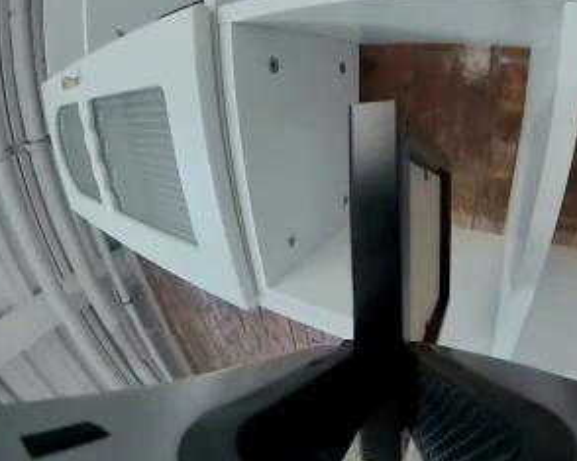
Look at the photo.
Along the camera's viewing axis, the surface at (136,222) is 45.2 cm out.
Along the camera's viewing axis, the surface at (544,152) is 11.6 cm out.
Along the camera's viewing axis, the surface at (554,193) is 11.6 cm out.
